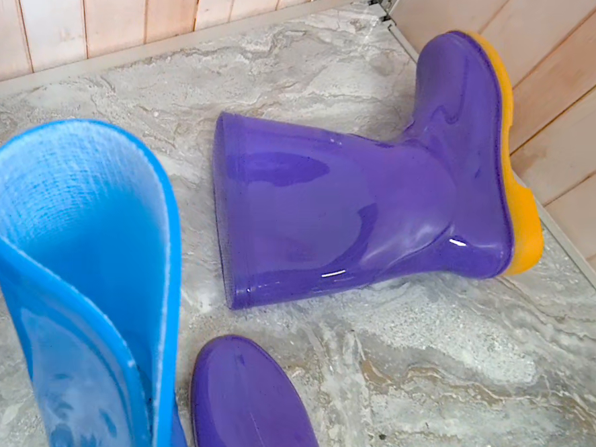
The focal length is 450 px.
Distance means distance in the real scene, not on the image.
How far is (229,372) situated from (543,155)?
47.2 cm

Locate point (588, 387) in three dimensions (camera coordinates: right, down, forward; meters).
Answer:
(0.245, 0.140, 0.495)

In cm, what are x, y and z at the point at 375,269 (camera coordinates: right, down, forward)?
(5.9, 3.8, 42.0)

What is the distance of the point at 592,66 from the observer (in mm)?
577

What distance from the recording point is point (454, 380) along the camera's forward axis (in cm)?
44.3

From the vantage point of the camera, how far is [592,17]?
56.4 centimetres

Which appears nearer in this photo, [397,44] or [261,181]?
[261,181]

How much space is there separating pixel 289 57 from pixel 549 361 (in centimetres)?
37.8

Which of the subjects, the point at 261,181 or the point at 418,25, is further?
the point at 418,25

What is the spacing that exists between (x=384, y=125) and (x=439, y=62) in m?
0.071

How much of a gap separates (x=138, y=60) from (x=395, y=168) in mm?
277

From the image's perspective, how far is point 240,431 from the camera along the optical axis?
30.3 centimetres

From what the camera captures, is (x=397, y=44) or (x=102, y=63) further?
(x=397, y=44)

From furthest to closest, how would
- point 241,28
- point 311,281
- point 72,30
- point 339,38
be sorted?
point 339,38 → point 241,28 → point 72,30 → point 311,281

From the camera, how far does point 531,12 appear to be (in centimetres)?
59.7

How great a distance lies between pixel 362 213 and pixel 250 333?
13.5 cm

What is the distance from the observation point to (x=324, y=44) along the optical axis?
578 millimetres

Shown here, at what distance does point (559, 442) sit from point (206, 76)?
0.448 metres

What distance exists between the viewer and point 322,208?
1.359 ft

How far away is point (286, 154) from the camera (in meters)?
0.417

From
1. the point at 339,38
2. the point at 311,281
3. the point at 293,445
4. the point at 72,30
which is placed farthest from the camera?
the point at 339,38

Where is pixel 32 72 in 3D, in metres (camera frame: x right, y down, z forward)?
(-0.280, -0.155, 0.435)

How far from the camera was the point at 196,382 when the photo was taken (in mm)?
319
